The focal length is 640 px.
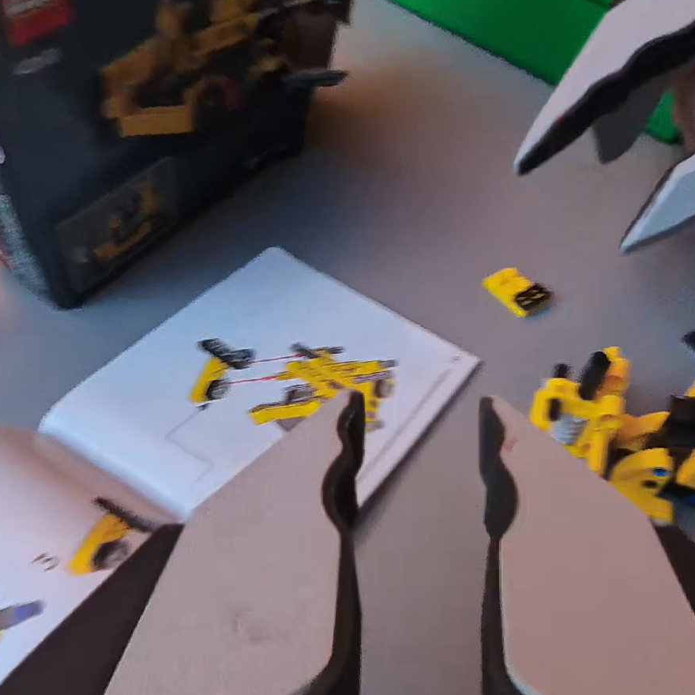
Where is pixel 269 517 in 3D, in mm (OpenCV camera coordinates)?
(-11, 26, 95)

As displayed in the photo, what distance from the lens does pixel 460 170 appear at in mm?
339

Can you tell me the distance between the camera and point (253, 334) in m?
0.25

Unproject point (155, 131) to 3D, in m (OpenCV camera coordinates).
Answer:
(-0.063, -0.071, 0.249)

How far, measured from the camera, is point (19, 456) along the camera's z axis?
0.626 ft

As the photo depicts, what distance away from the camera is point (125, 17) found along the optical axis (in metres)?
0.21

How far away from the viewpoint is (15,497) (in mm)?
175

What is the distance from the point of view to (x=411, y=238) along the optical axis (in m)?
0.30

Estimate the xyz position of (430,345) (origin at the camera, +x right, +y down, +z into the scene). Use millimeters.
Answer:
(35, 2, 253)

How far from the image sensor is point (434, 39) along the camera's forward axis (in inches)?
17.11

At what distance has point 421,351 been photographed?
25.1cm

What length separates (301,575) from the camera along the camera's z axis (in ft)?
0.27
